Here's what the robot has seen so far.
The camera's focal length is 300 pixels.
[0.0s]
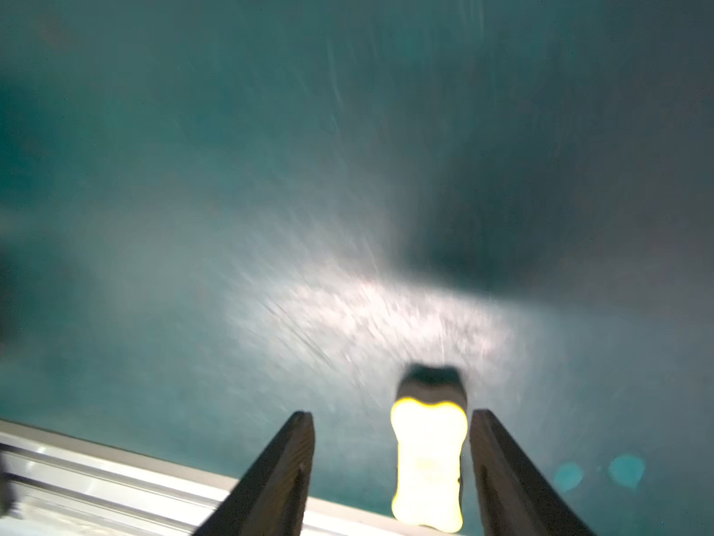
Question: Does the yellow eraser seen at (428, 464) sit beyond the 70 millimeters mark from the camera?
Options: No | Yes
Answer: Yes

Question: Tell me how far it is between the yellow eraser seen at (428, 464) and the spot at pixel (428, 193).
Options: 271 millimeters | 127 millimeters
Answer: 127 millimeters

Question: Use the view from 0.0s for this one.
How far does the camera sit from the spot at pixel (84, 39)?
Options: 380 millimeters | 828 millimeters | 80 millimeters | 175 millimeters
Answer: 175 millimeters

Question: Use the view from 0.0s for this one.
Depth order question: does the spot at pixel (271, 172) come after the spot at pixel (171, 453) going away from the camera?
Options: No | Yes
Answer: No

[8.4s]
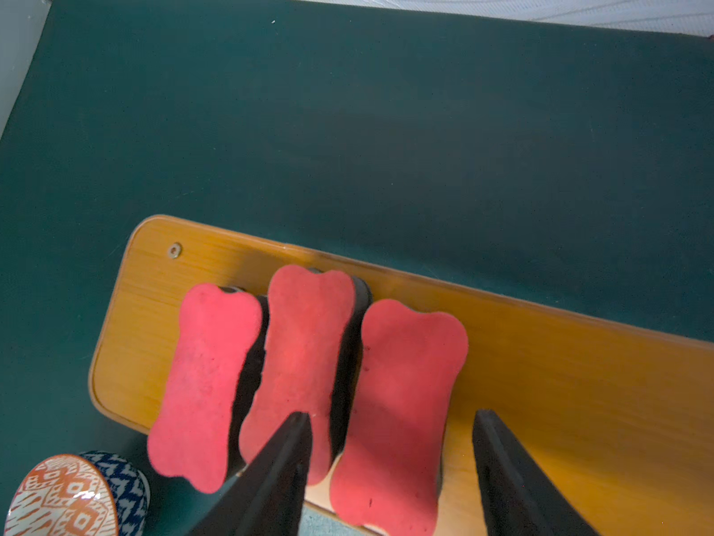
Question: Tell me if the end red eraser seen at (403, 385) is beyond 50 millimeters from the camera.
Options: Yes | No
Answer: Yes

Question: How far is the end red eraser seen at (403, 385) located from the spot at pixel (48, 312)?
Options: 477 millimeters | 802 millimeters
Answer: 477 millimeters

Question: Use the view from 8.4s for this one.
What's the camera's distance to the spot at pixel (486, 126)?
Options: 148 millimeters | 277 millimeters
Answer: 277 millimeters

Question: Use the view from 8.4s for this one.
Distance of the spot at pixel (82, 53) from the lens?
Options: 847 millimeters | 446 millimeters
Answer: 446 millimeters

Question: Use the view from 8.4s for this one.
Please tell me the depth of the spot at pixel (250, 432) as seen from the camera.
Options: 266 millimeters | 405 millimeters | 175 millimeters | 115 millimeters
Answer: 115 millimeters

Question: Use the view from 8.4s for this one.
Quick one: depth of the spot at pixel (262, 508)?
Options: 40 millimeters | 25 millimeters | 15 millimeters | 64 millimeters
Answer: 64 millimeters

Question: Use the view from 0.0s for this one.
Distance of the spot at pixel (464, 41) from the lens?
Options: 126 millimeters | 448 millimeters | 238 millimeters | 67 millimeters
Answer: 126 millimeters

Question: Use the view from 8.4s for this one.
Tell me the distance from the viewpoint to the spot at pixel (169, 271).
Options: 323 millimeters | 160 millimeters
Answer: 160 millimeters

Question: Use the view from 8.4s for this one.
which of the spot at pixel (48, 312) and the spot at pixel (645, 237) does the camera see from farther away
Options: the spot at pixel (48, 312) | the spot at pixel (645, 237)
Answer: the spot at pixel (48, 312)

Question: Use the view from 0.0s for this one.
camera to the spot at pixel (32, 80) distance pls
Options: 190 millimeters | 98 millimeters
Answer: 190 millimeters

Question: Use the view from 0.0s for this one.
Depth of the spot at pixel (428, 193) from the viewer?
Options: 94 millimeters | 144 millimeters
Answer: 144 millimeters

